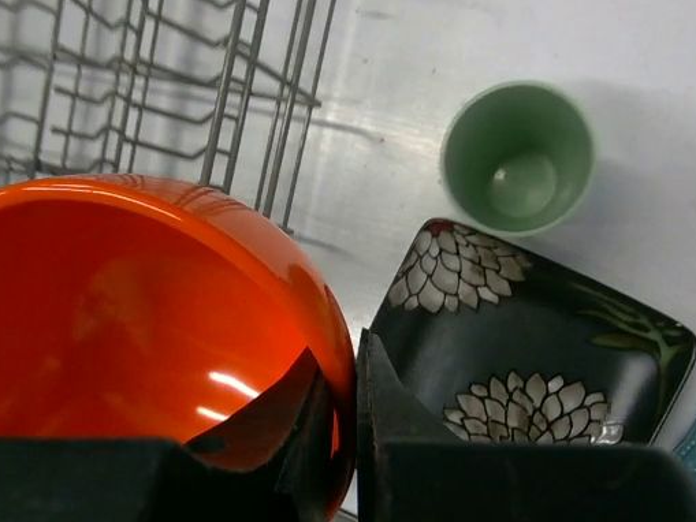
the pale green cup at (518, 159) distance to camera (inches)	14
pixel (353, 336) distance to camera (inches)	16
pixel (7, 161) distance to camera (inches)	20
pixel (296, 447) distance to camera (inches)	3
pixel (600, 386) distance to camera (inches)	14
